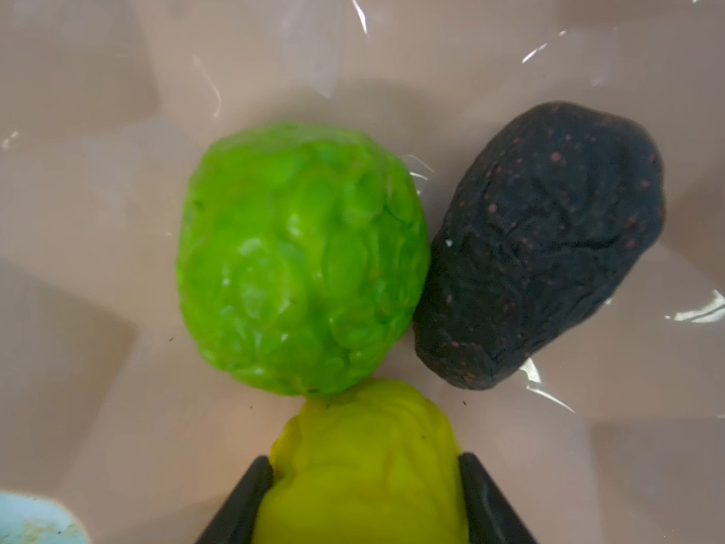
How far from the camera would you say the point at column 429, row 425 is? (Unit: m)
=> The depth is 0.090m.
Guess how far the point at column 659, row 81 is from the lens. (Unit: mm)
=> The camera is 101mm from the point at column 659, row 81.
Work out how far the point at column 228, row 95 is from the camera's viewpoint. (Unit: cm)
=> The point at column 228, row 95 sits about 11.1cm away.
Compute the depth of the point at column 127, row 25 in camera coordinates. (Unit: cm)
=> Around 9.2cm.
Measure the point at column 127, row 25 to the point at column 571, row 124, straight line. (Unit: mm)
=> It's about 114mm.
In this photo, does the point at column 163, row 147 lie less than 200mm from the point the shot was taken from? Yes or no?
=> yes
